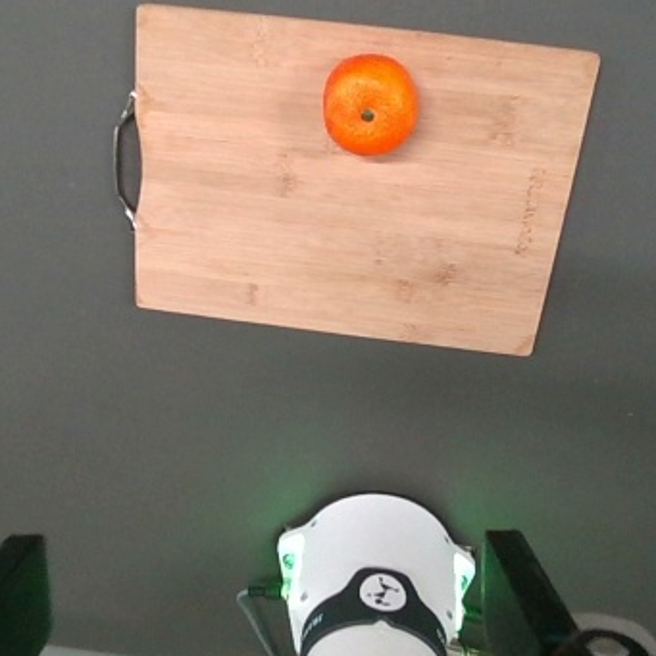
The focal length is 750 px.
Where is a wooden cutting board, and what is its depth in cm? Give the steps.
Location: (264, 224)
Edges: (143, 154), (565, 205)
Size in pixels = √((565 - 143)² + (205 - 154)²) = 425 px
True size ≈ 32.3 cm
Distance = focal length × true size / size in pixels = 750 × 32.3 / 425 = 57.0 cm
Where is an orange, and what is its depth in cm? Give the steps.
Location: (372, 89)
Edges: (371, 54), (371, 154)
Size in pixels = 154 - 54 = 100 px
True size ≈ 6.5 cm
Distance = focal length × true size / size in pixels = 750 × 6.5 / 100 = 48.8 cm
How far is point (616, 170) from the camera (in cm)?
55.8
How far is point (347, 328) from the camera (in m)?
0.616
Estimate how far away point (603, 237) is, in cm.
57.8
